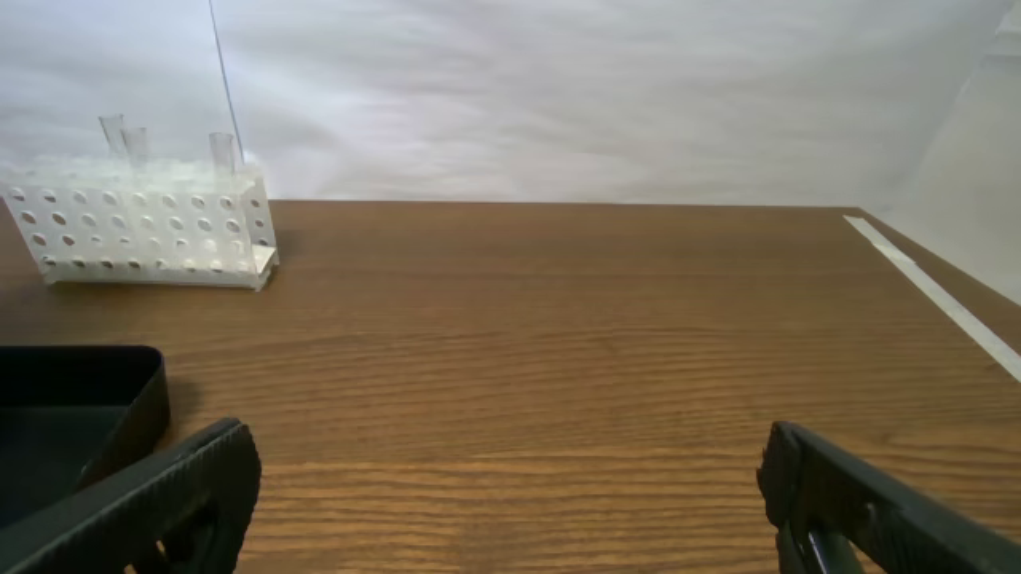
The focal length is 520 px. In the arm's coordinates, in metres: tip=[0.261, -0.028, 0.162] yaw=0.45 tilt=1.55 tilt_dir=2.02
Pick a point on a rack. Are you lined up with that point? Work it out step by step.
Rack: at (144, 236)
Going straight down, the gripper lands: below the picture
Gap right in the picture: about -0.293 m
Gap up in the picture: about 0.309 m
Picture right, in the arm's axes = (cos(yaw), sin(yaw)) = (cos(0.45), sin(0.45)) = (0.900, 0.435)
Picture up, in the arm's axes = (-sin(yaw), cos(yaw)) = (-0.435, 0.900)
Move = gap right * picture right + gap up * picture up = -0.293 * (0.900, 0.435) + 0.309 * (-0.435, 0.900) = (-0.398, 0.151) m
Goal = tip + move = (0.261, -0.028) + (-0.398, 0.151) = (-0.137, 0.123) m
Distance to move = sqrt((-0.398)^2 + 0.151^2) = 0.426 m
Lined up (within 0.02 m)? 0.426 >= 0.02, so no
